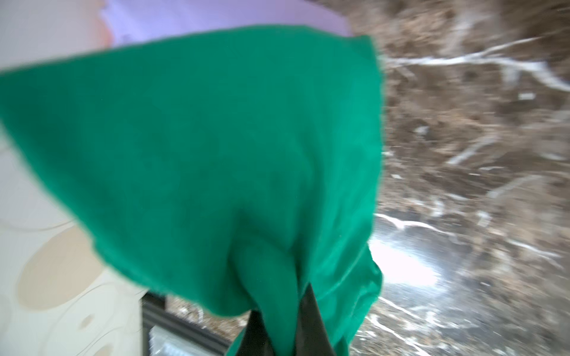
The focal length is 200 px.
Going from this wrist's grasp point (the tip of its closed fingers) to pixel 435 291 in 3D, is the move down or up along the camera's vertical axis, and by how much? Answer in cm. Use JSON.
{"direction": "down", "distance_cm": 8.6}

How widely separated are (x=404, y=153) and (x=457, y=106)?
5.9 centimetres

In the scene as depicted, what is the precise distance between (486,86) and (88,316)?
56.3 cm

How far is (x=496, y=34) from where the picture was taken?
0.561ft

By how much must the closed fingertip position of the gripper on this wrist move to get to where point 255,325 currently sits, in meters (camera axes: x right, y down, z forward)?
(-0.009, -0.004, -0.029)

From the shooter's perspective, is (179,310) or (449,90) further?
(179,310)

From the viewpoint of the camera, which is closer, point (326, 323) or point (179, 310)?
point (326, 323)

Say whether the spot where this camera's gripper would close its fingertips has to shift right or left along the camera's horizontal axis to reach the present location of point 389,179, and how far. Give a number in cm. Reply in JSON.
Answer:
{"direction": "right", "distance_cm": 12.1}

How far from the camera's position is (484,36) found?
0.173m

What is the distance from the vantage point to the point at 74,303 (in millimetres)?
270

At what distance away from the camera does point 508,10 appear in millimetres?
165

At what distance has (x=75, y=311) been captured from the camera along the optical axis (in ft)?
0.900

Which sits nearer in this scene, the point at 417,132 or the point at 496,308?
the point at 417,132

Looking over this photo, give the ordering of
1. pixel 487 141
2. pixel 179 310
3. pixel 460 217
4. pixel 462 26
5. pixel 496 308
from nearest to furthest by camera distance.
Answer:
pixel 462 26
pixel 487 141
pixel 460 217
pixel 496 308
pixel 179 310

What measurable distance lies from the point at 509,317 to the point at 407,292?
115mm

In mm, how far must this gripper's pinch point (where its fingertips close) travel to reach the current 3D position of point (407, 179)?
194

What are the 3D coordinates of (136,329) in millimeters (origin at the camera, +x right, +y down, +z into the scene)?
(-309, 301, 421)

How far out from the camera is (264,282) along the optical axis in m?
0.082

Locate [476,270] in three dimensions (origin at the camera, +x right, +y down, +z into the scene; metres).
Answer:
(0.229, 0.102, 0.234)

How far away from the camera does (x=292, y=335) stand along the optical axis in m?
0.068

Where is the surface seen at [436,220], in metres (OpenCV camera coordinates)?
(0.177, 0.046, 0.228)

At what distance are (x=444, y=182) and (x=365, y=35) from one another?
6.48 inches

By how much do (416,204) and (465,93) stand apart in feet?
0.371

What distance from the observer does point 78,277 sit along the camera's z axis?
0.872 ft

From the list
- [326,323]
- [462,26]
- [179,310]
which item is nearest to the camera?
[326,323]

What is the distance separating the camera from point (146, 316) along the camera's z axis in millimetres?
422

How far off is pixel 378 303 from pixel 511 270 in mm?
152
